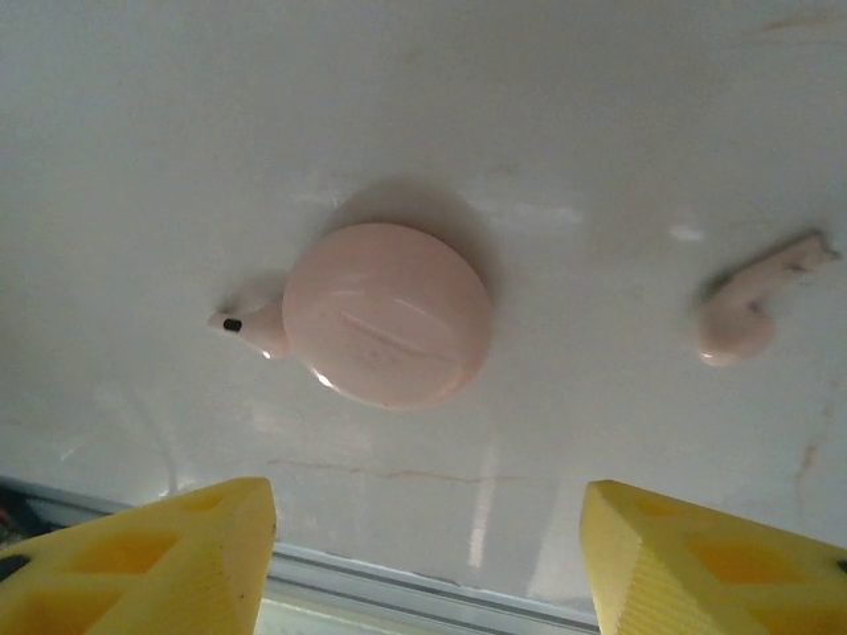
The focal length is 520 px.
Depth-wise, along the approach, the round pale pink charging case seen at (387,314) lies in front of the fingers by 0.031 m.
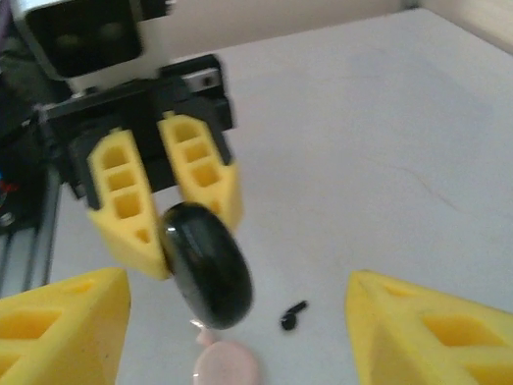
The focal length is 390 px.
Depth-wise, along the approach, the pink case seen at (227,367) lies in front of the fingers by 0.122 m.
